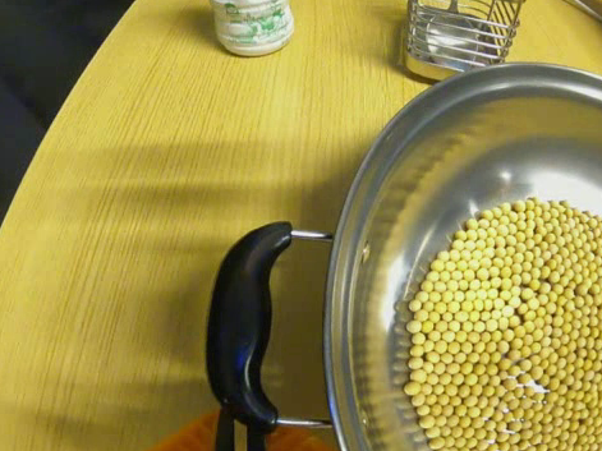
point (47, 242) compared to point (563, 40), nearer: Point (47, 242).
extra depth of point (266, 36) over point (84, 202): 2.0 in.
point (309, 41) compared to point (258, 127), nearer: Point (258, 127).
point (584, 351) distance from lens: 7.0 in.
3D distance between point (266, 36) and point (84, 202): 7.4 in.
